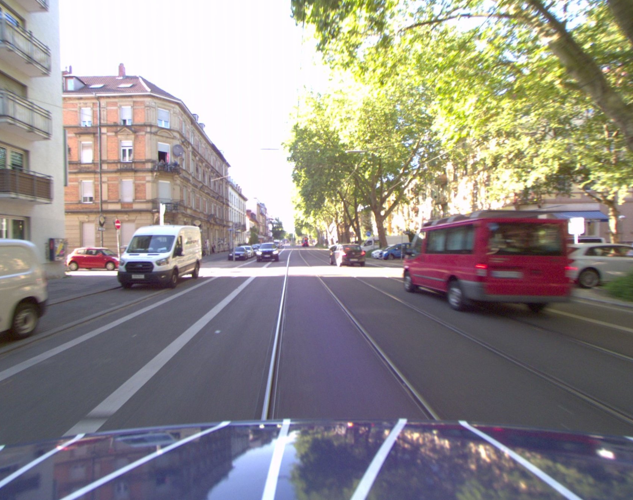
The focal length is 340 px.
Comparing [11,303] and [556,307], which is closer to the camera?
[11,303]

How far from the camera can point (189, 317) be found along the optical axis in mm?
7956

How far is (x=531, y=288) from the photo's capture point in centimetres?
630

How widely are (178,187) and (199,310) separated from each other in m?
26.3

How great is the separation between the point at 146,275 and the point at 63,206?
24.9 feet

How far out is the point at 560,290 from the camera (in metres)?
6.34

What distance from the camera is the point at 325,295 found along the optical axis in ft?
35.9

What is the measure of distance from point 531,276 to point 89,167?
1359 inches

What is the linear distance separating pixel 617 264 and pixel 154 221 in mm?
30482

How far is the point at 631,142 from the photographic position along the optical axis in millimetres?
9842

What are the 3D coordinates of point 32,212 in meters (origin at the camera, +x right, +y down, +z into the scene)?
(-11.99, -1.60, 13.40)

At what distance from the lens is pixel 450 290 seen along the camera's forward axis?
7.94 metres

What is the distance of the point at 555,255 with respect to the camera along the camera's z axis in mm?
6427

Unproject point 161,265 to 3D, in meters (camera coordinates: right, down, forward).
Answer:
(-5.70, 0.57, 11.99)

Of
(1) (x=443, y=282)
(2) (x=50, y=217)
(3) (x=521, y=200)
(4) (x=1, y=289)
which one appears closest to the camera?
(4) (x=1, y=289)

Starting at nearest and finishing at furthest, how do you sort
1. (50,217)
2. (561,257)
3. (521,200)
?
(561,257) < (50,217) < (521,200)

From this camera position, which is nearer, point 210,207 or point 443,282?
point 443,282

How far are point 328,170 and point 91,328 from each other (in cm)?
2955

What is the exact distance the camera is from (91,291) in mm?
11773

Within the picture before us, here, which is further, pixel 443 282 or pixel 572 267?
pixel 443 282

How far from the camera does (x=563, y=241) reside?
7.03 metres

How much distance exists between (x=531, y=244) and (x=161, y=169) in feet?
99.8

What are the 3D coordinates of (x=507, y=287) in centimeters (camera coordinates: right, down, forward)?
(327, 64, 630)
